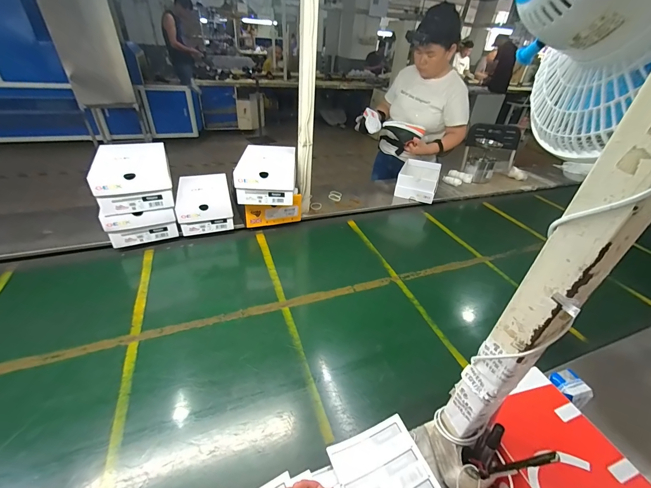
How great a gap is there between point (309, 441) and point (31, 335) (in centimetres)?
73.5

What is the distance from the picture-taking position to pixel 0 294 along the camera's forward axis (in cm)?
71.2

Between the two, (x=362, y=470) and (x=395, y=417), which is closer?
(x=362, y=470)

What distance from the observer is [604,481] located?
0.39 m

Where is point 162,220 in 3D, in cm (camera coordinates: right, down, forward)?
(-50.6, -7.3, 89.1)

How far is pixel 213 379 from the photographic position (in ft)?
1.95

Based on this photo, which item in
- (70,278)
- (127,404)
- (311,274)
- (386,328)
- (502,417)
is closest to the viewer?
(502,417)

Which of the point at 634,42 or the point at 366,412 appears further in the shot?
the point at 366,412

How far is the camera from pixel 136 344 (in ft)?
2.11

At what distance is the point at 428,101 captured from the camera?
1369 mm

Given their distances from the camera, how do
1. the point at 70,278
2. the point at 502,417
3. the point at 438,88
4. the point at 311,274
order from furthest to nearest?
the point at 438,88 → the point at 311,274 → the point at 70,278 → the point at 502,417

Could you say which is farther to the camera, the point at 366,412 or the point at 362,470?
the point at 366,412

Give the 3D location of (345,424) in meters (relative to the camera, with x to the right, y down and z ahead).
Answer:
(0.037, 0.335, 0.533)

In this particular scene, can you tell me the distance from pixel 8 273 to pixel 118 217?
312 millimetres

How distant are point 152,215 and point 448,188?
126.5 cm

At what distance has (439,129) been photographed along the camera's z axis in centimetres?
142.5

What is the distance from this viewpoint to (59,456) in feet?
1.54

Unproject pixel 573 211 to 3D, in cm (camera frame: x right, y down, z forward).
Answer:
(21.2, -2.8, 24.4)

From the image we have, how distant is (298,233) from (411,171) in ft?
2.34

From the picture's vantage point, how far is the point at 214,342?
657mm

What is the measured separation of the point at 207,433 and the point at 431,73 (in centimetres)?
155.5

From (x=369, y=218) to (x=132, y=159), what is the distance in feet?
3.25

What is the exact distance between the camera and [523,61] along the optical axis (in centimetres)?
28.4
